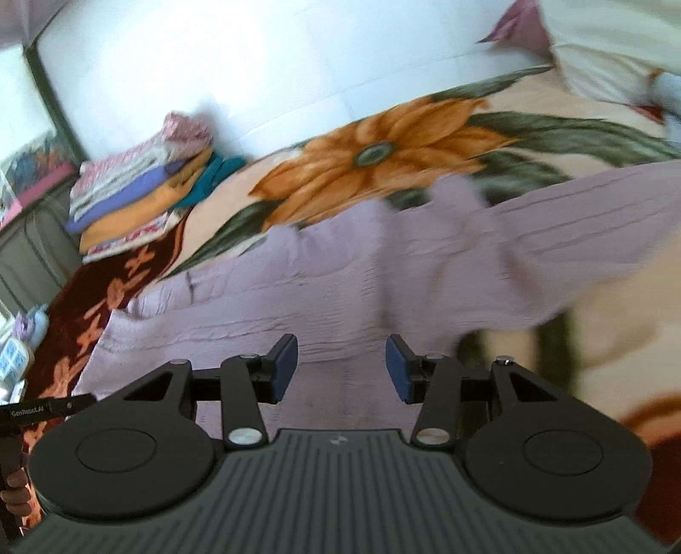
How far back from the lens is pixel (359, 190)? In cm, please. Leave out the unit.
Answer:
48
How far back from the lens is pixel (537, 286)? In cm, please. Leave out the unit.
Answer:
17
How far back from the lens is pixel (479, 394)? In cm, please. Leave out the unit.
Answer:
8
